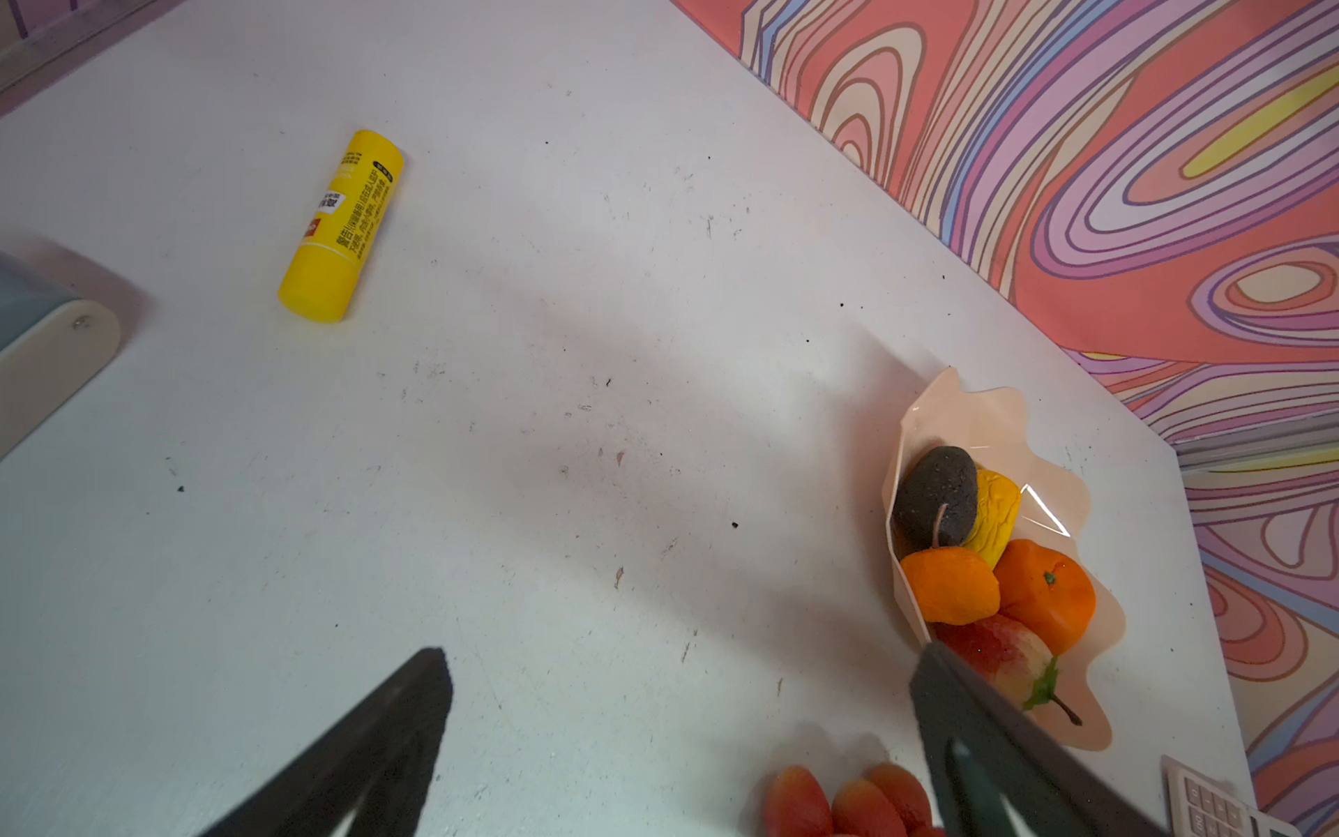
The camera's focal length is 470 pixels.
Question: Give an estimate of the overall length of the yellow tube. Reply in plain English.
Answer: Best guess, 99 millimetres.

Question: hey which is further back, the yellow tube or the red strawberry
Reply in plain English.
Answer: The red strawberry is further.

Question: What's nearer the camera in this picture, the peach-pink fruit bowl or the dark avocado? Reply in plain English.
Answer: Closer: the dark avocado

